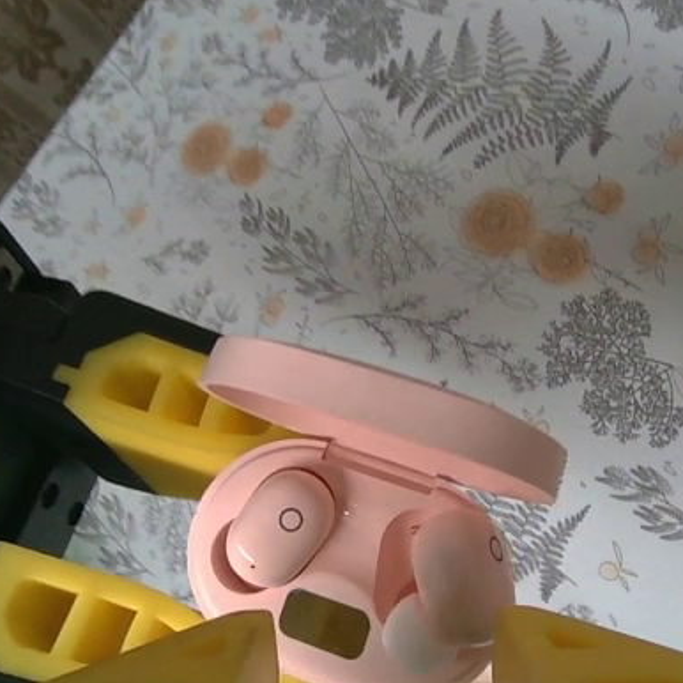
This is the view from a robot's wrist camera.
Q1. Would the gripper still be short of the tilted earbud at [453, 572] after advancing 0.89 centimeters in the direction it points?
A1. Yes.

